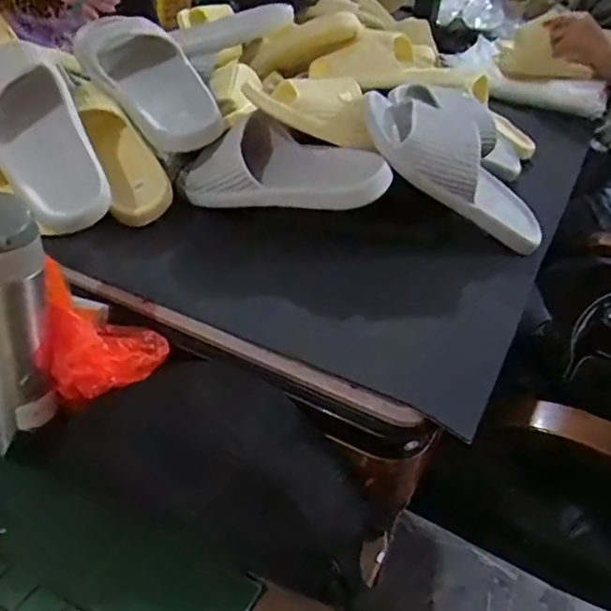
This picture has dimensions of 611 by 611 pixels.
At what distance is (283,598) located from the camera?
18.34 inches

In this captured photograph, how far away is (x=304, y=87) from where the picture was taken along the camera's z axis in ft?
2.33

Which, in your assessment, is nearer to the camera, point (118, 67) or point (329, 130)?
point (329, 130)

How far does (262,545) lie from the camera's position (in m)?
0.47

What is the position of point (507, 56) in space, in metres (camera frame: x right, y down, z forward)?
(0.476, -0.586, 1.456)

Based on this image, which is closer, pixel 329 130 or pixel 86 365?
pixel 86 365

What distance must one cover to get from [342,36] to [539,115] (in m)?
0.56

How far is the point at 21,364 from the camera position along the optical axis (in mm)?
515

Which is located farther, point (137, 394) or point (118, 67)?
point (118, 67)

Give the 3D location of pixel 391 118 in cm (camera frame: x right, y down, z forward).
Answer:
(10.1, -22.0, 72.8)

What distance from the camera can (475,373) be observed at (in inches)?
22.80

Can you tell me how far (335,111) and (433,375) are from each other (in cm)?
30.5

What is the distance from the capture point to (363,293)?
69.1 centimetres

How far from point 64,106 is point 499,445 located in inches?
25.81

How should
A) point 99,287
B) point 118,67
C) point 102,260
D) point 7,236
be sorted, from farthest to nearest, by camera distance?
point 118,67 → point 102,260 → point 99,287 → point 7,236

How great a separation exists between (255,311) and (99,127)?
0.30 metres

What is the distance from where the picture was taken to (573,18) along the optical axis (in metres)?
1.01

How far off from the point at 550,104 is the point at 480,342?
0.80m

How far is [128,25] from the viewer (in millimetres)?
786

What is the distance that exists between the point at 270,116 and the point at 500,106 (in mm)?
713

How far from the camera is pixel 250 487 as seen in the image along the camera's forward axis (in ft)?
1.56

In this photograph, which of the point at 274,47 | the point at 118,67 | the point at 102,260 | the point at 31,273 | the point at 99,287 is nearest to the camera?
the point at 31,273

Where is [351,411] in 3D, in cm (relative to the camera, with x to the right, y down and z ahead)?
(4.0, 9.1, 52.8)
